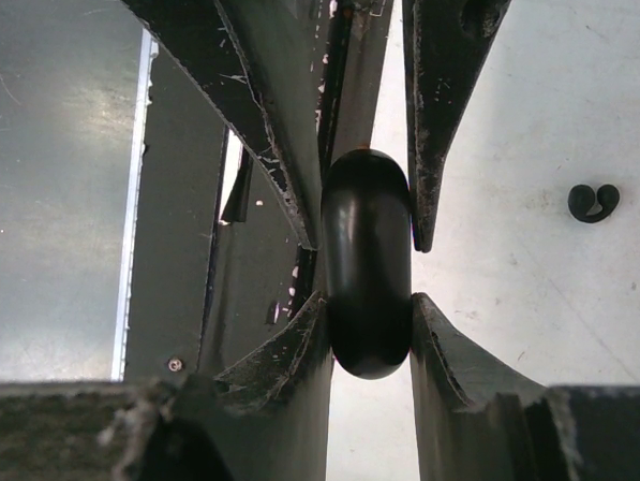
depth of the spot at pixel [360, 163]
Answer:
~121 mm
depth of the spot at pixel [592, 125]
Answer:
~244 mm
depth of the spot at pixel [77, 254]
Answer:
~352 mm
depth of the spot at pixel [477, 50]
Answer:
~86 mm
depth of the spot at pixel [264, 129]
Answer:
~110 mm
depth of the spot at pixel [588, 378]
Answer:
~256 mm
